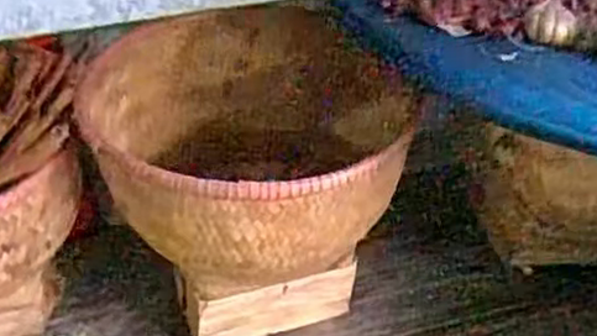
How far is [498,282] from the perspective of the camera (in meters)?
0.780

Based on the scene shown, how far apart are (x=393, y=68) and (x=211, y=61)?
0.595 feet

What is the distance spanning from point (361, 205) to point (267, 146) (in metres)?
0.189

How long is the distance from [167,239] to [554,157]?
13.40 inches

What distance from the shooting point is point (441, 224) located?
2.553 ft

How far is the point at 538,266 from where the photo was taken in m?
0.776

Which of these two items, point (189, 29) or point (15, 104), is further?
point (189, 29)

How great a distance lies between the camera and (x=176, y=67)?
810 mm

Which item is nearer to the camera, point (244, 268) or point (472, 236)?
point (244, 268)

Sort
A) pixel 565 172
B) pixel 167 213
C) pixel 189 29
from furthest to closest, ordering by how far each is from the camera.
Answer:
pixel 189 29
pixel 565 172
pixel 167 213

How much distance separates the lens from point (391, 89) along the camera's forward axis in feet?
2.518

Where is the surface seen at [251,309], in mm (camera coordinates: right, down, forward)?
(-40, 120, 717)

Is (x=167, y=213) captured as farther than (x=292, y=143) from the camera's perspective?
No

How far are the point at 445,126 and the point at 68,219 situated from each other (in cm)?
33.2

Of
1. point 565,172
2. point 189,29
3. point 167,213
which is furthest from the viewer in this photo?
point 189,29

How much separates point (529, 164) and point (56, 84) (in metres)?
0.403

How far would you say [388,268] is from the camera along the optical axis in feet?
2.580

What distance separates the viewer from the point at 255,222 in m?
0.593

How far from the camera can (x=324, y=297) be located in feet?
2.454

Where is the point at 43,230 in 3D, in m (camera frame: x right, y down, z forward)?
(-0.197, 0.048, 0.661)

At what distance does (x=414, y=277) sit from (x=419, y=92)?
0.173m

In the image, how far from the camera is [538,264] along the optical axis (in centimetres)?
77.5

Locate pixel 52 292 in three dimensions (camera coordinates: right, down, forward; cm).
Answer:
(-22.7, 11.5, 78.6)
